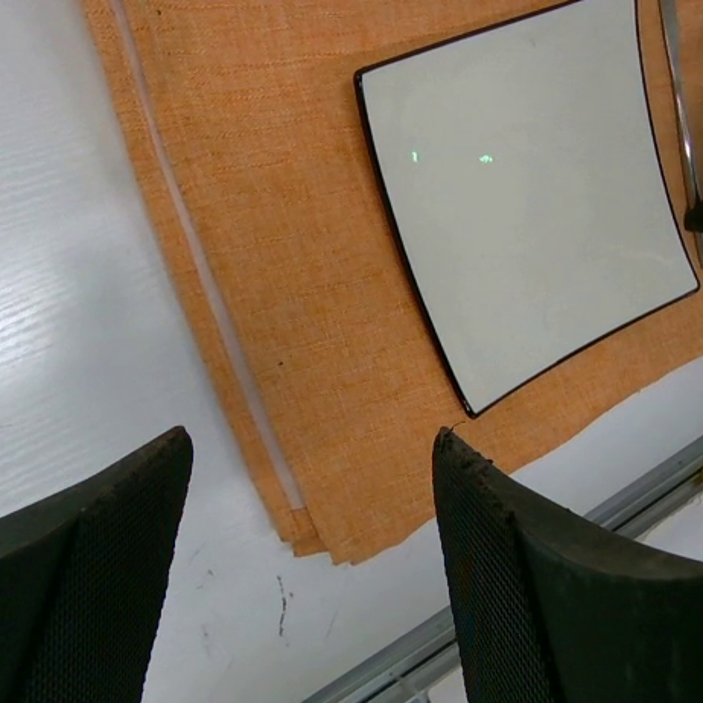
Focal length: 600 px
Tell me the gap between the fingertips and the plate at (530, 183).
29.9 centimeters
